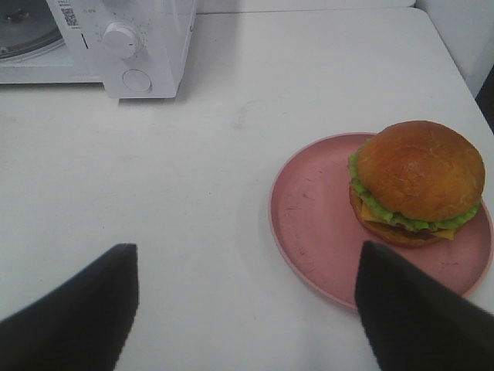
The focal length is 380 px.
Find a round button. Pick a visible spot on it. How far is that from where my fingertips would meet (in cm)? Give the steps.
Where the fingertips would meet: pixel (247, 271), depth ~ 12.0 cm
Round button: pixel (137, 81), depth ~ 49.7 cm
Ahead = object depth - fingertip depth = 49.7 - 12.0 = 37.7 cm
Right of the fingertips ~ -14.1 cm
Down from the fingertips ~ -14.6 cm
Distance = sqrt(ahead**2 + right**2 + down**2) = sqrt(37.7**2 + (-14.1)**2 + (-14.6)**2) = 42.8 cm
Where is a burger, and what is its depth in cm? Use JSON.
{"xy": [417, 182], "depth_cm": 31.0}
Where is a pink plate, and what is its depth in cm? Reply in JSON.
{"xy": [309, 224], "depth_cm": 39.6}
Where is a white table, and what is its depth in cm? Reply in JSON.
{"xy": [194, 201], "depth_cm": 42.8}
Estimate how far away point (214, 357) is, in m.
0.33
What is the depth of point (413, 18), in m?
0.65
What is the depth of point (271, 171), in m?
0.45
